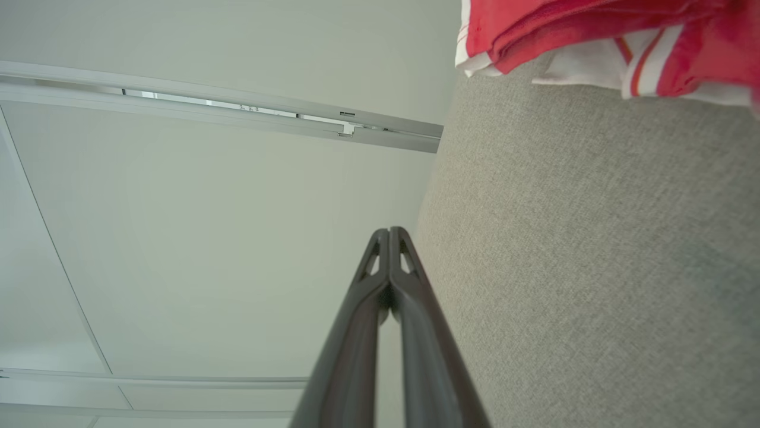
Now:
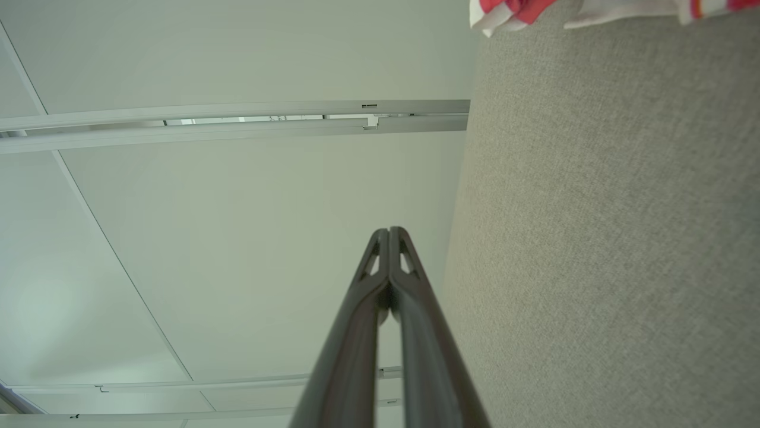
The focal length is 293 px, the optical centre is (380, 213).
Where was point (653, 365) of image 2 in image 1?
[571, 380]
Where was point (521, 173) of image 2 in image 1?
[480, 201]
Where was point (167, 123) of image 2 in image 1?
[126, 93]
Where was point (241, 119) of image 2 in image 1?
[208, 102]
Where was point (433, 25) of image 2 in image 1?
[417, 50]
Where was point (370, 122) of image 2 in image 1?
[346, 130]
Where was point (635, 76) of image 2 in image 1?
[583, 133]
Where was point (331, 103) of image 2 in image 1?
[309, 103]
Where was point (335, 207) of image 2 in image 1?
[297, 208]
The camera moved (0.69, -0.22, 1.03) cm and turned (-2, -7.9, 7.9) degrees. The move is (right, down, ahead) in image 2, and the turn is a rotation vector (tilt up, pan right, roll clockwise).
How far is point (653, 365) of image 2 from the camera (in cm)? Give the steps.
Same point in image 1: (571, 380)
Lens distortion: too large to triangulate
Depth ≈ 12.7 cm
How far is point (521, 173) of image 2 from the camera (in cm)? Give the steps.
Same point in image 1: (480, 201)
Lens distortion: small
With the camera's turn undone = (480, 201) rotated by (2, 7.9, -7.9) degrees = (524, 172)
Disparity in x = 524 - 521 = 3 px, too small to triangulate
Depth ≈ 23.1 cm
